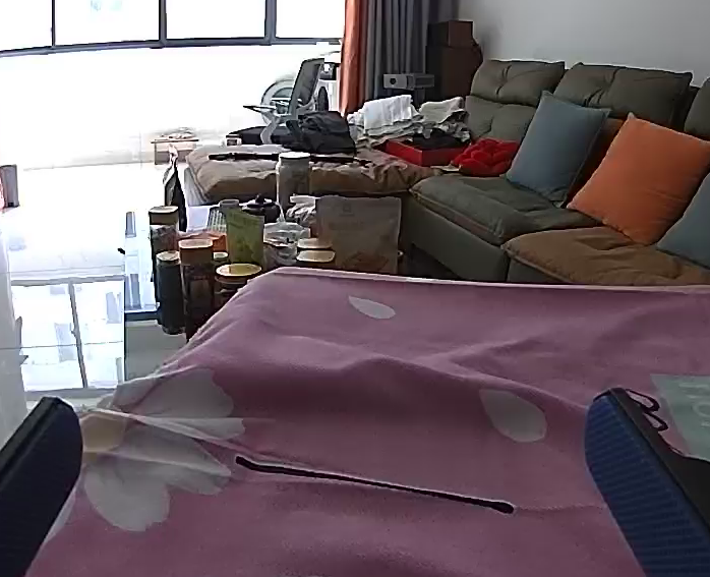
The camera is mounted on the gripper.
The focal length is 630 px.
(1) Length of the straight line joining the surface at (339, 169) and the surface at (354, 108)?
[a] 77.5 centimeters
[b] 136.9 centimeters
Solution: b
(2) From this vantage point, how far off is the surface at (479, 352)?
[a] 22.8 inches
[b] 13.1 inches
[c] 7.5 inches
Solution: b
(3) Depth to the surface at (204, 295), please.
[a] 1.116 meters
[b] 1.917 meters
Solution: a
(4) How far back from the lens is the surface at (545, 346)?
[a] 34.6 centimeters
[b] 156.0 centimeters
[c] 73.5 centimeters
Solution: a
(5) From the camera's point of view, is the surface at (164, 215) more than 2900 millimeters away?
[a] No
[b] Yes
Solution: a
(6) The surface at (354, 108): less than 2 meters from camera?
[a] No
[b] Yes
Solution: a
